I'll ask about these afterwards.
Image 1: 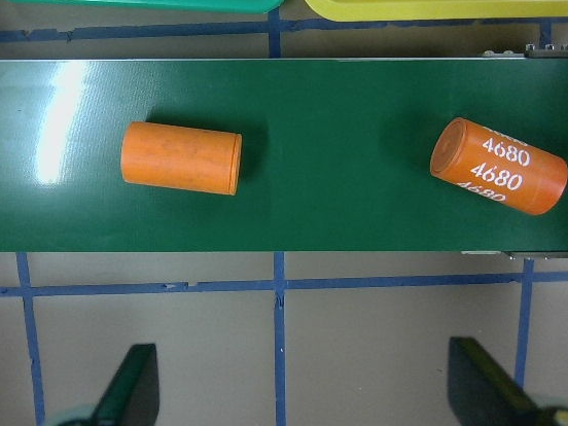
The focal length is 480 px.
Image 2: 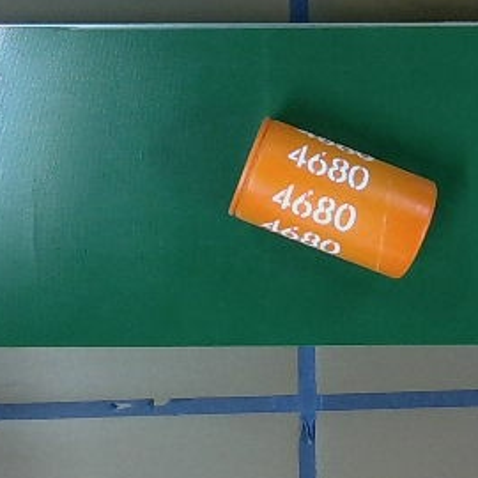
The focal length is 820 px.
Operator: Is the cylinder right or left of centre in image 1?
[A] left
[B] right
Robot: [B] right
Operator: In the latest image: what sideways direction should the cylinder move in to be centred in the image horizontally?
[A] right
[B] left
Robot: [B] left
